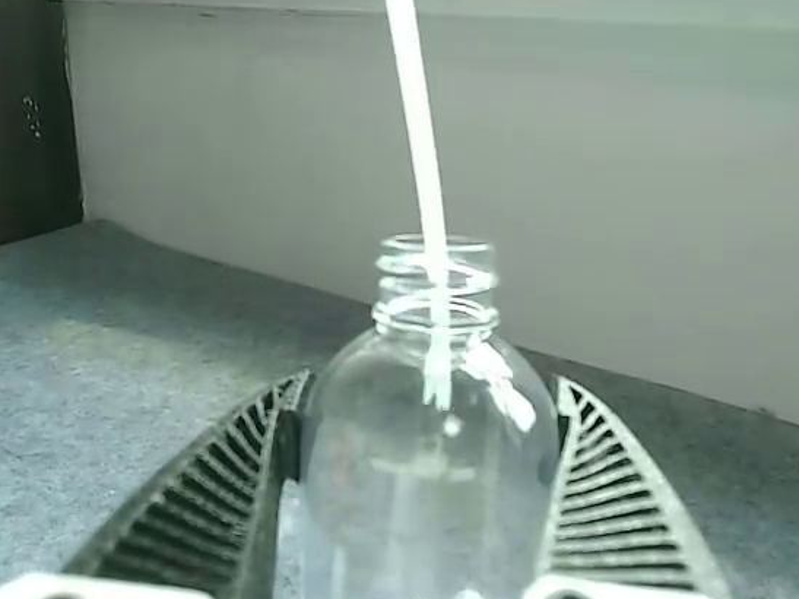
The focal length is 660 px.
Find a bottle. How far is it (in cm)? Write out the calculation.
Pixel: (425, 494)
Endpoints: (303, 425), (557, 425)
Span in the image = 557 - 303 = 254 px
Real span ≈ 4.4 cm
Depth = focal length · real span / span in the image = 660 · 4.4 / 254 = 11.4 cm
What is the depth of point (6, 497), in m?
0.332
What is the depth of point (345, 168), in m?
0.561
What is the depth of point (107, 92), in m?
0.694
